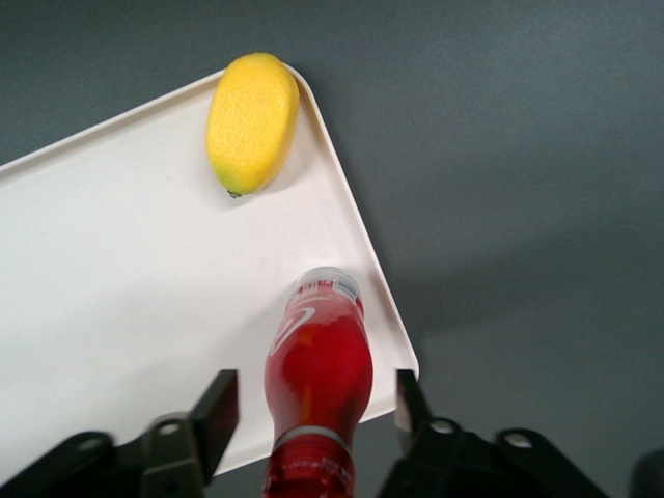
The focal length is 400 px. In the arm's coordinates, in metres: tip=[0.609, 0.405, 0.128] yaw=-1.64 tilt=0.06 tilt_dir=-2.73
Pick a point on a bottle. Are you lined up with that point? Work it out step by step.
Bottle: at (319, 368)
Going straight down, the gripper lands at: (311, 386)
Gap right in the picture ≈ 0.003 m
Gap up in the picture ≈ 0.010 m
Picture right, in the arm's axes = (cos(yaw), sin(yaw)) = (cos(-1.64), sin(-1.64)) = (-0.069, -0.998)
Picture up, in the arm's axes = (-sin(yaw), cos(yaw)) = (0.998, -0.069)
Move = gap right × picture right + gap up × picture up = 0.003 × (-0.069, -0.998) + 0.010 × (0.998, -0.069) = (0.010, -0.004) m
Goal = tip + move = (0.609, 0.405) + (0.010, -0.004) = (0.619, 0.401) m
Length of the move = √(0.010² + (-0.004)²) = 0.011 m
Lined up (within 0.02 m)? 0.011 < 0.02, so yes
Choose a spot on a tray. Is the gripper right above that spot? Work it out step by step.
Tray: at (146, 280)
Going straight down, the gripper lands at: (311, 386)
Gap right in the picture ≈ -0.121 m
Gap up in the picture ≈ 0.012 m
Picture right, in the arm's axes = (cos(yaw), sin(yaw)) = (cos(-1.64), sin(-1.64)) = (-0.069, -0.998)
Picture up, in the arm's axes = (-sin(yaw), cos(yaw)) = (0.998, -0.069)
Move = gap right × picture right + gap up × picture up = -0.121 × (-0.069, -0.998) + 0.012 × (0.998, -0.069) = (0.020, 0.120) m
Goal = tip + move = (0.609, 0.405) + (0.020, 0.120) = (0.629, 0.525) m
Length of the move = √(0.020² + 0.120²) = 0.122 m
Lined up (within 0.02 m)? 0.122 ≥ 0.02, so no
